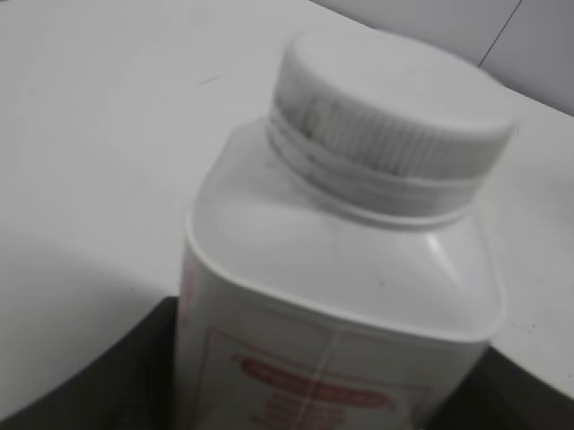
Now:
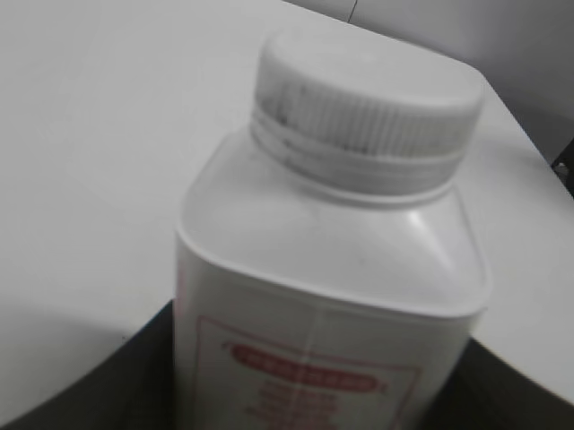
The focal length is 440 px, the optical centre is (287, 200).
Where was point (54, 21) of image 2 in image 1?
[213, 39]
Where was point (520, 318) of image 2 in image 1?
out of view
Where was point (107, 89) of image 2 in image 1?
[262, 107]
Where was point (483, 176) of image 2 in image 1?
out of view
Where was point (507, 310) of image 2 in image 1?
out of view
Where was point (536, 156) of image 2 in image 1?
out of view
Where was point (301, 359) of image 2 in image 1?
moved
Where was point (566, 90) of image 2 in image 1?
out of view
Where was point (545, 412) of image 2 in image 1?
on the gripper
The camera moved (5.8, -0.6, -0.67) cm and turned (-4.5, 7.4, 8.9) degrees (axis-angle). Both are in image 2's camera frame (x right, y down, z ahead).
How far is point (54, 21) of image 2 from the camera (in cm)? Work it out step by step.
Match in image 1: (213, 39)
Lens distortion: small
Corrected for the turn = (213, 39) rotated by (4.5, -7.4, -8.9) degrees = (121, 11)
Disparity in x = 121 - 54 = 67 px
Pixels from centre = 121 - 287 = -166 px
Depth = (focal length * move right - pixels from centre * move ahead) / disparity = (440 * 5.8 - (-166) * (-0.67)) / 67 = (2552 - 111.22) / 67 = 2440.78 / 67 = 36.4 cm
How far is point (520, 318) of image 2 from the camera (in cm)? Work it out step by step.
Match in image 1: out of view, so can't triangulate
Depth ~ 26.6 cm
